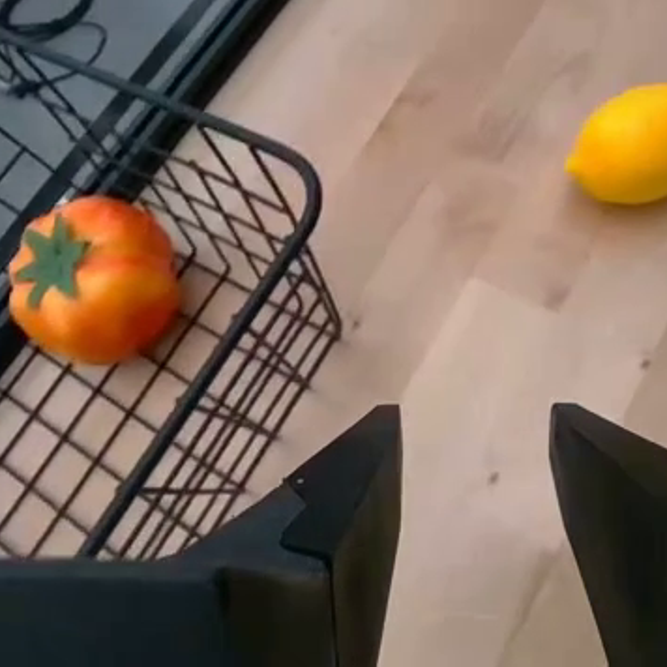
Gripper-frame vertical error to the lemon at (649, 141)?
Up: 4.5 centimeters.

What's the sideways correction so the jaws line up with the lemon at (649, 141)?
Right: 8.9 centimeters.

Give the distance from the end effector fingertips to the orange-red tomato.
Approx. 22.9 centimeters.

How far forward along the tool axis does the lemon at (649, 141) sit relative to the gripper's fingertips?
Approx. 18.0 centimeters.

